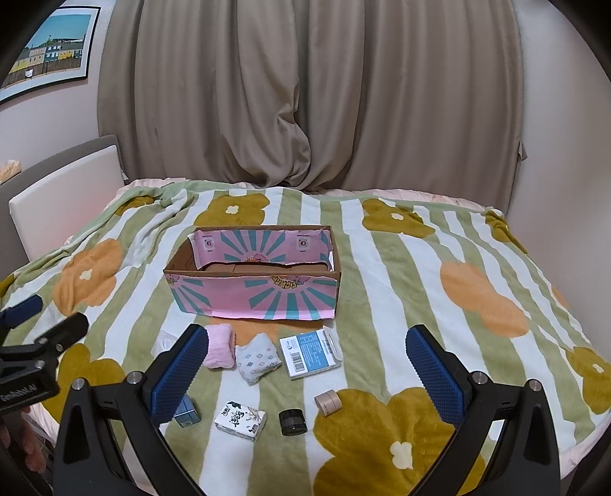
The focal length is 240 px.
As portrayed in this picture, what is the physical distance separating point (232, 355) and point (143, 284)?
0.895 feet

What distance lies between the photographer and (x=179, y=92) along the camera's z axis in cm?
64.6

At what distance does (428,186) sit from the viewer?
0.864m

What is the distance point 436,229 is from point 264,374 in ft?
1.982

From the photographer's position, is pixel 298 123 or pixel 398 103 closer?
pixel 398 103

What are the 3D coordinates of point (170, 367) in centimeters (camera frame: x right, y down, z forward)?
(-5.0, 4.1, 7.1)

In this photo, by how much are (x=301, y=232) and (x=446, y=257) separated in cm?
35.4

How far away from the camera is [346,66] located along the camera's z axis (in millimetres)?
622

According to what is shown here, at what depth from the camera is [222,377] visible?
0.309 metres

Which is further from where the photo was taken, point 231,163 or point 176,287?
point 231,163

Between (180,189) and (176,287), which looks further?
(180,189)

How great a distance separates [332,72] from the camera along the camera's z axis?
0.651 metres

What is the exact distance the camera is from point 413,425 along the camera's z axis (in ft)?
0.768

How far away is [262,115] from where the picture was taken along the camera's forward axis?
79.3 centimetres

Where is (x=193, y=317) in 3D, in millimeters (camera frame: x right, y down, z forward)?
(-194, 101, 370)

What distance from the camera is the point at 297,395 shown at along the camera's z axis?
298 millimetres

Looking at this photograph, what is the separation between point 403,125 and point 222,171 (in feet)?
2.555

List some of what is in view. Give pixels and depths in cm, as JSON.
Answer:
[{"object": "striped green-and-white blanket", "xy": [439, 305], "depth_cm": 40.6}, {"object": "black-and-white patterned box", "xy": [241, 420], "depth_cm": 24.0}, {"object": "beige tape roll", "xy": [327, 401], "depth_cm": 26.5}, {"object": "black jar", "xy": [292, 422], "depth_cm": 24.7}, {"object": "small blue box", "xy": [188, 414], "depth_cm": 23.1}, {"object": "patterned white pouch", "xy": [257, 359], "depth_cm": 32.2}]
